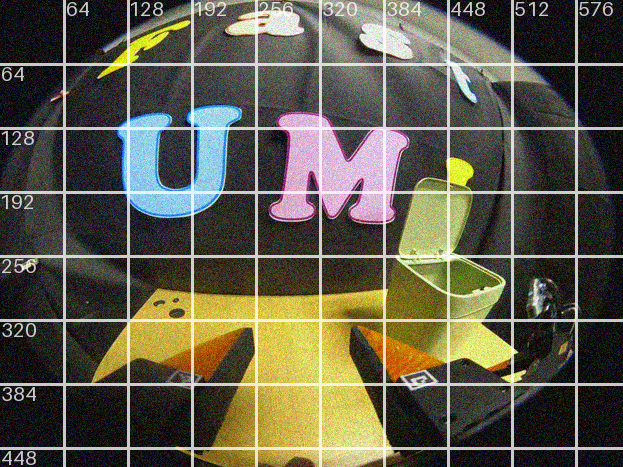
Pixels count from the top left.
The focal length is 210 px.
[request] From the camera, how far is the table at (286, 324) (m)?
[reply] 0.529 metres
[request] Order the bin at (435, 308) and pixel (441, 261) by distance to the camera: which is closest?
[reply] the bin at (435, 308)
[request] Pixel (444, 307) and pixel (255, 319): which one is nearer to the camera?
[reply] pixel (444, 307)
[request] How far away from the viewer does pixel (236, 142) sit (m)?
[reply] 0.409 metres
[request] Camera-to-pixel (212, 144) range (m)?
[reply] 0.390 metres
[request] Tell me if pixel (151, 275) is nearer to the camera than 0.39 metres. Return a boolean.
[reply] false
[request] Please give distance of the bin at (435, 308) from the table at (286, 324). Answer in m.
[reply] 0.405 metres
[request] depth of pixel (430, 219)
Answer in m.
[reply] 0.398 metres
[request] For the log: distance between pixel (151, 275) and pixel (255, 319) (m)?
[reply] 0.390 metres
